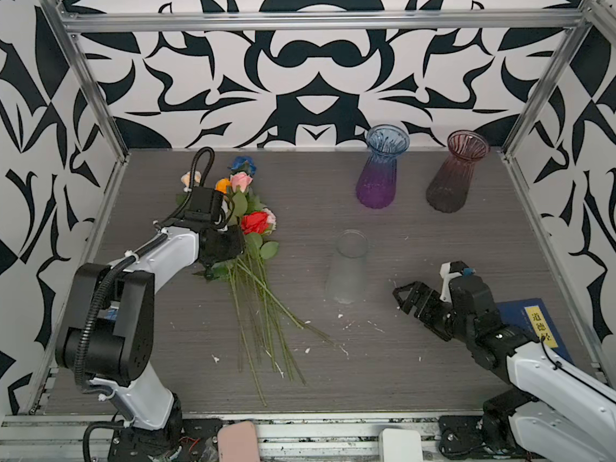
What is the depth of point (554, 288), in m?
0.961
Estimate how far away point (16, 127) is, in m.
0.828
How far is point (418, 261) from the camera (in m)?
1.004
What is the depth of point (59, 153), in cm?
98.7
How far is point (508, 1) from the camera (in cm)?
95.2
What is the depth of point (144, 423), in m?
0.617
